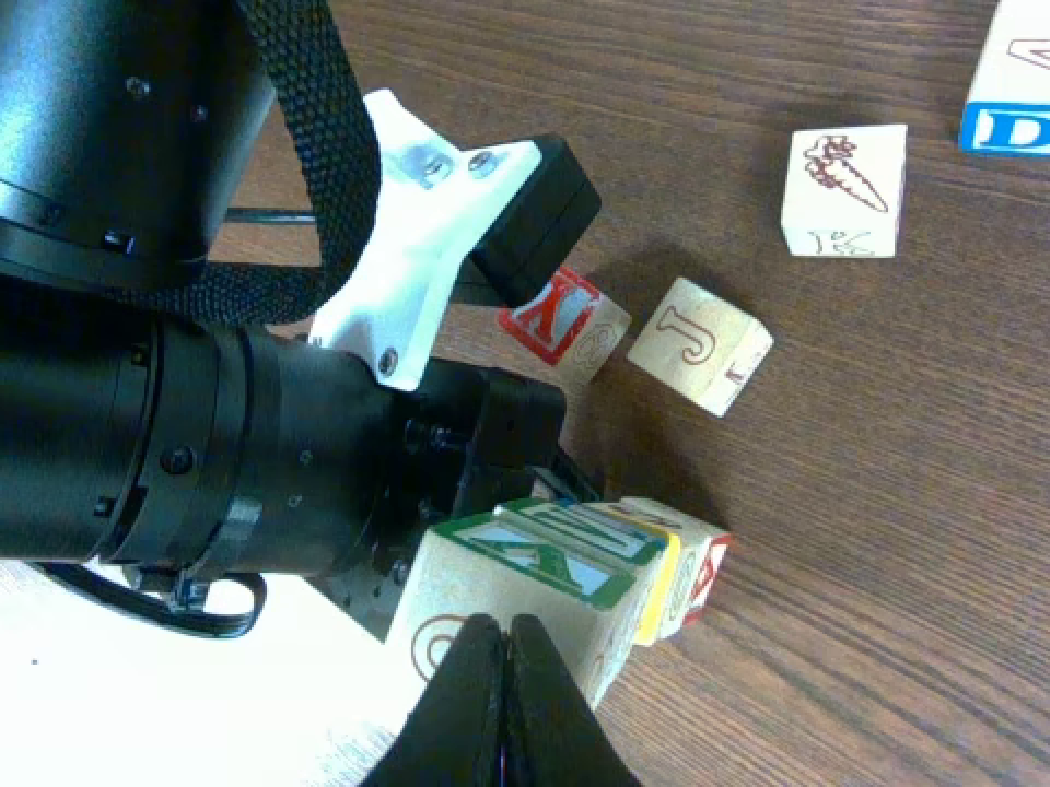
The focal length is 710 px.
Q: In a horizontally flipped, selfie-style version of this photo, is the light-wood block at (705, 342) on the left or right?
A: left
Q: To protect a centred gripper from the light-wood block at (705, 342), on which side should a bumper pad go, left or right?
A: right
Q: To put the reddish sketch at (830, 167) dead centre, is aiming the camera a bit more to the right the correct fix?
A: yes
